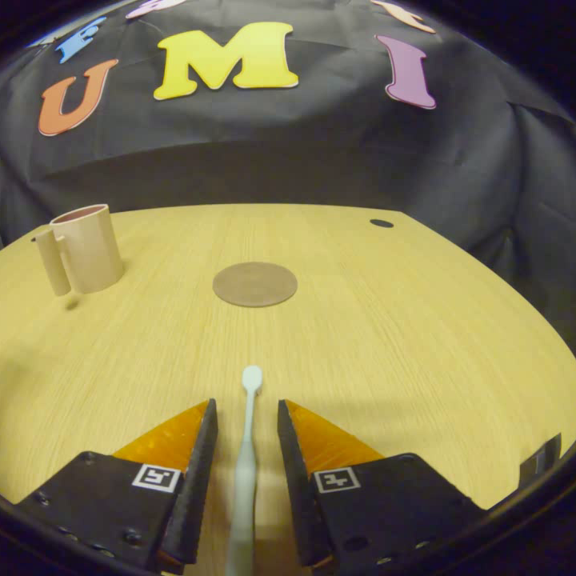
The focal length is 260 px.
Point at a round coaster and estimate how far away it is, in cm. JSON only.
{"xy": [254, 284], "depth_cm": 30.1}
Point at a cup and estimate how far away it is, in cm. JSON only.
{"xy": [88, 246], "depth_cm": 26.5}
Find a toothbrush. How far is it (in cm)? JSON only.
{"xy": [246, 448], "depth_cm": 12.8}
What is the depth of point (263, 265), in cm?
34.6
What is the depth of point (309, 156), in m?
0.530
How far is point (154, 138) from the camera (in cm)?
50.5
